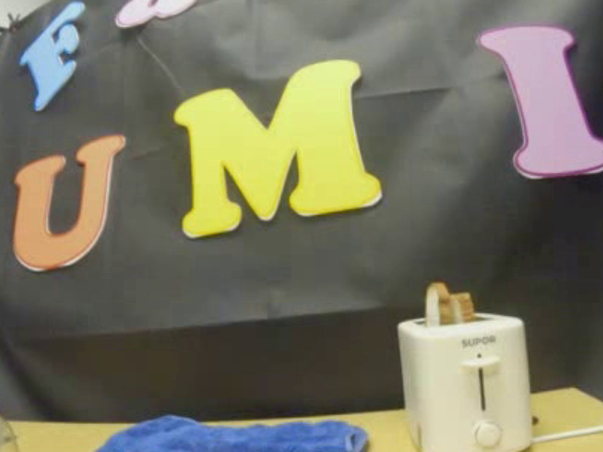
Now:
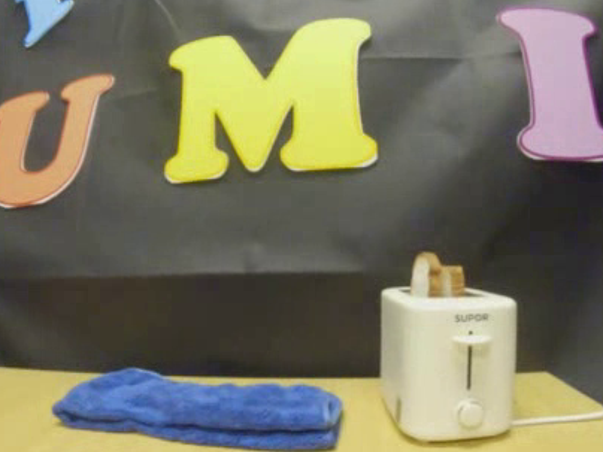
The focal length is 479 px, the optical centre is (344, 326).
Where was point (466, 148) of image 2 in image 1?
[466, 175]
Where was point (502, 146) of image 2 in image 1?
[500, 170]
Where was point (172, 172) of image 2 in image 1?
[190, 227]
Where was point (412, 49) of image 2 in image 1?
[403, 84]
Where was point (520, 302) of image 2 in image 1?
[527, 320]
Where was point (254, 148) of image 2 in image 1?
[264, 197]
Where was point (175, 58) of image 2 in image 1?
[179, 115]
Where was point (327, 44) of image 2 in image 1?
[321, 87]
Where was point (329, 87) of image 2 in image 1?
[327, 130]
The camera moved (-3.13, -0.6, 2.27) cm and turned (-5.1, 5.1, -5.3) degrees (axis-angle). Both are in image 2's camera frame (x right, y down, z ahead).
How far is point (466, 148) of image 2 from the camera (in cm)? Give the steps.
Same point in image 1: (466, 175)
Lens distortion: too large to triangulate
Depth by eye ≈ 66.3 cm
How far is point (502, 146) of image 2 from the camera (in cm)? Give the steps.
Same point in image 1: (500, 170)
Lens distortion: too large to triangulate
Depth by eye ≈ 64.9 cm
